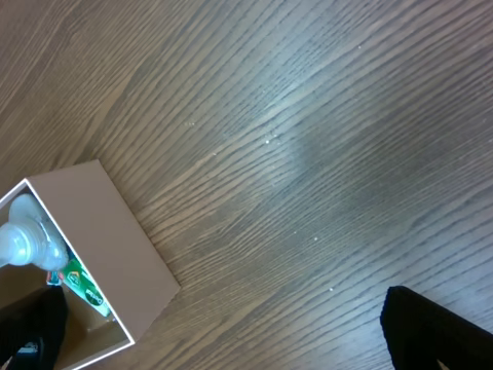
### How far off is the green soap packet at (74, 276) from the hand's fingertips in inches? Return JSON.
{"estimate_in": 15.0}

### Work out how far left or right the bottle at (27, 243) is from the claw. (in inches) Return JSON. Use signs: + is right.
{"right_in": -6.9}

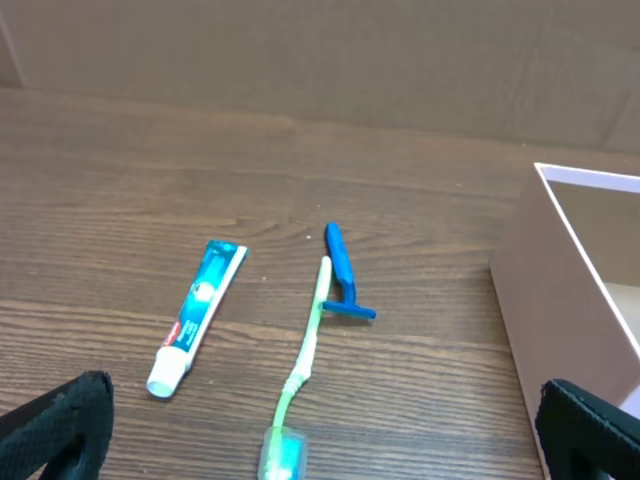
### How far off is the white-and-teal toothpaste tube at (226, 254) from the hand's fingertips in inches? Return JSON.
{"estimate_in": 10.5}

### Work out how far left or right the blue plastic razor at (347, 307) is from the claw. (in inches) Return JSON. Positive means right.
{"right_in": 0.5}

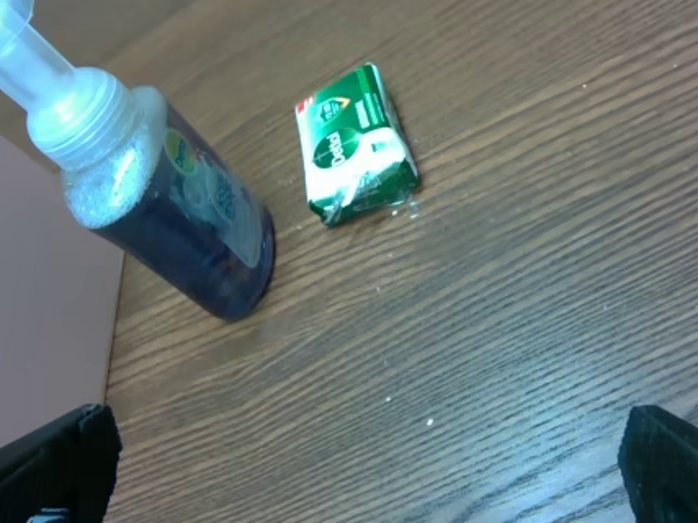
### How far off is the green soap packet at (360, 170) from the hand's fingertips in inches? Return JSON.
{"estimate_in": 7.3}

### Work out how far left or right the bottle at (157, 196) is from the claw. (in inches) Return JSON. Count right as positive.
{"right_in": -3.4}

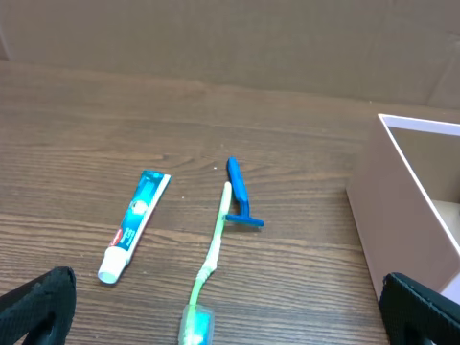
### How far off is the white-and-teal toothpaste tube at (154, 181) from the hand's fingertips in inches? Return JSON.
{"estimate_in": 10.3}

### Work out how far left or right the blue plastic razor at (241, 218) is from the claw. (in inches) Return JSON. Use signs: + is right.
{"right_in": 0.4}

